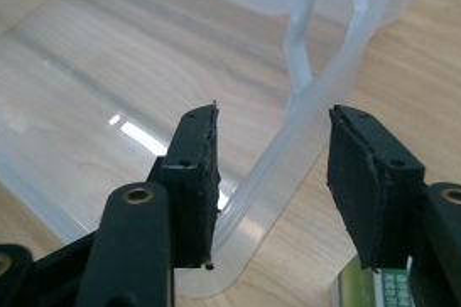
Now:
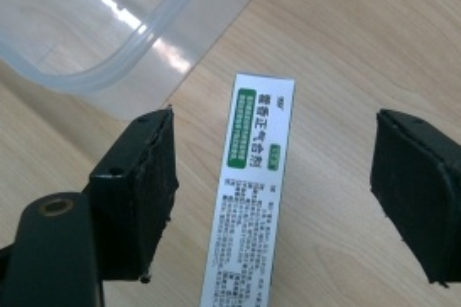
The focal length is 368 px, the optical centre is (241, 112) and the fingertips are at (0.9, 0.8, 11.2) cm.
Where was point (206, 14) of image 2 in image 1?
[293, 160]
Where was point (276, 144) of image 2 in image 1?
out of view
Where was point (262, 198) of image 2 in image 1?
out of view
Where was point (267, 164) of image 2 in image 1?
out of view
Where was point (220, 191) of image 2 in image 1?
out of view
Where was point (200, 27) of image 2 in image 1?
[286, 179]
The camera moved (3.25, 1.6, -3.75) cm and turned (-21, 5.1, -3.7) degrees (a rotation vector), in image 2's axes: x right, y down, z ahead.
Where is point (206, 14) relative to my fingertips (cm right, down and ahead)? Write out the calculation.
In image 1: (293, 160)
Lens distortion: small
With the camera's turn undone = (293, 160) rotated by (21, -5.1, 3.7) degrees = (261, 26)
Disparity in x = 261 - 206 = 55 px
Pixels from centre = 261 - 241 = 20 px
Depth = (focal length · move right - pixels from centre · move ahead) / disparity = (368 · 3.25 - 20 · (-3.75)) / 55 = (1196 - (-75)) / 55 = 1271 / 55 = 23.1 cm
Right of the camera = (x - centre x) · depth / focal length = (206 - 241) · 23.1 / 368 = -2.2 cm
Down from the camera = (y - centre y) · depth / focal length = (14 - 112) · 23.1 / 368 = -6.2 cm
Offset = (right, down, depth) - fingertips = (-2.2, -6.2, 23.1) - (0.9, 0.8, 11.2) = (-3.1, -7.0, 11.9) cm
Would closing now pinch that exact spot? no
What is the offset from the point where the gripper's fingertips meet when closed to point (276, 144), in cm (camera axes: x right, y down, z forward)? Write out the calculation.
In image 1: out of view, so can't triangulate
Estimated depth ≈ 15.9 cm
Right of the camera = (x - centre x) · depth / focal length = (276 - 241) · 15.9 / 368 = 1.5 cm
Down from the camera = (y - centre y) · depth / focal length = (144 - 112) · 15.9 / 368 = 1.4 cm
Offset = (right, down, depth) - fingertips = (1.5, 1.4, 15.9) - (0.9, 0.8, 11.2) = (0.6, 0.6, 4.7) cm
Would closing now pinch that exact spot? no
